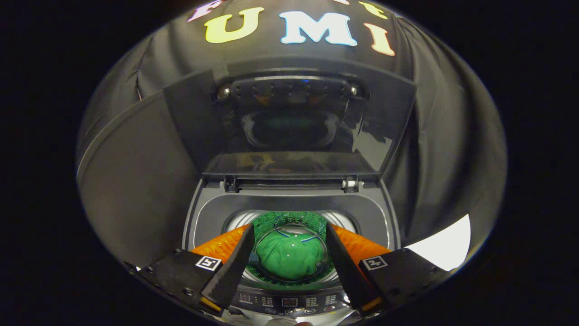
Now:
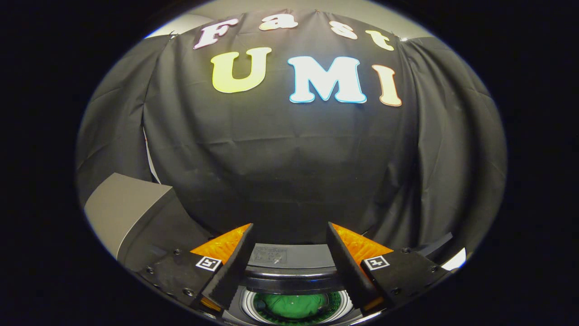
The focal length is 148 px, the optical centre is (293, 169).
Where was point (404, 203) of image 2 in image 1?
[401, 147]
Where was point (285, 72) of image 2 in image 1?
[276, 22]
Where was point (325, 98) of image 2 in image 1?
[316, 39]
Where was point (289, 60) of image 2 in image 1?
[281, 14]
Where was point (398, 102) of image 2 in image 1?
[391, 52]
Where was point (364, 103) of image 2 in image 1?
[355, 46]
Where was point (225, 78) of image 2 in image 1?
[219, 33]
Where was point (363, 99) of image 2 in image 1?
[354, 43]
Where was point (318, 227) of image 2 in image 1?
hidden
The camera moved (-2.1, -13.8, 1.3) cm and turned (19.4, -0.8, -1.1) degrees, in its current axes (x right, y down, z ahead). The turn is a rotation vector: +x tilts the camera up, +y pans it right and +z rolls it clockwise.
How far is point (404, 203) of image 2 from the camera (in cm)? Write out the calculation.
Same point in image 1: (401, 147)
Lens distortion: too large to triangulate
Estimated depth: about 71.0 cm
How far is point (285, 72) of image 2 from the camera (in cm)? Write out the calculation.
Same point in image 1: (276, 22)
Lens distortion: too large to triangulate
Estimated depth: about 55.8 cm
